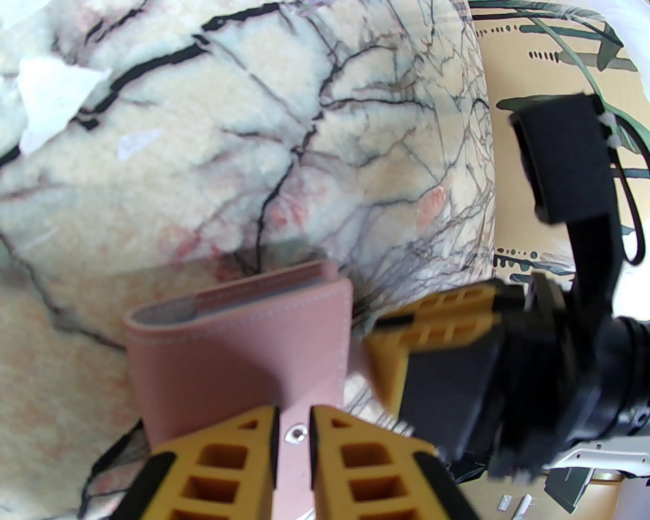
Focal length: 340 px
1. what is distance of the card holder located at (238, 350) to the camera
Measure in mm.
About 78 mm.
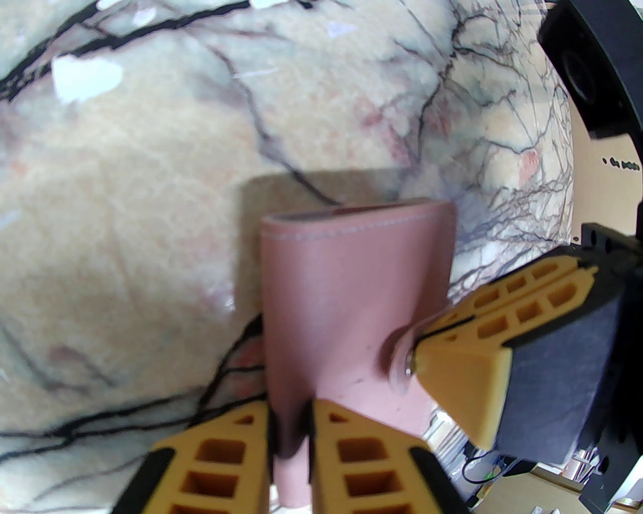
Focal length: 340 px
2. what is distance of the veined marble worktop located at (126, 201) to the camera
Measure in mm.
About 61 mm.
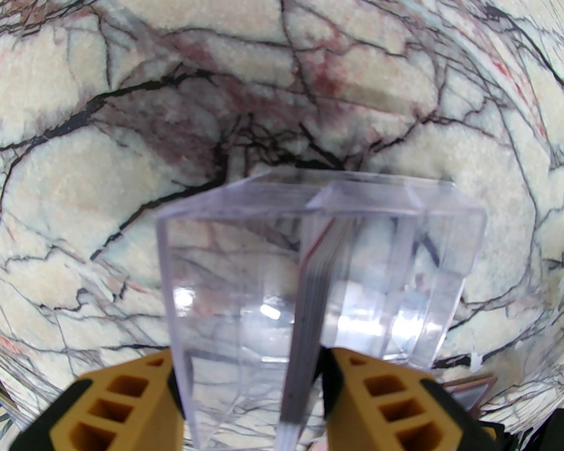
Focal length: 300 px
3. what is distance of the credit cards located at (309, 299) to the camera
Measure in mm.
About 63 mm.
